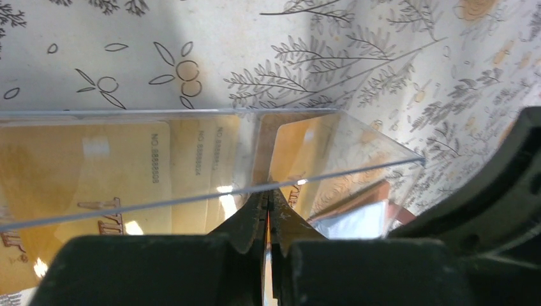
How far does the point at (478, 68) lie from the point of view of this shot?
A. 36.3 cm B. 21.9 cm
B.
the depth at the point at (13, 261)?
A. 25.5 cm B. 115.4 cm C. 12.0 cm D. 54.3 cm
C.
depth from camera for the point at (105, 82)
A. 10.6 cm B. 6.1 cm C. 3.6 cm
A.
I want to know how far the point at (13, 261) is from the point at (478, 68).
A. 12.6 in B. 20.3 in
A.
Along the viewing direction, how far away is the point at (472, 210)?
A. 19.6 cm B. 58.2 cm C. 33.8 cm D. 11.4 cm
D.
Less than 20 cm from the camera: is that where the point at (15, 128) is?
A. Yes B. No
A.
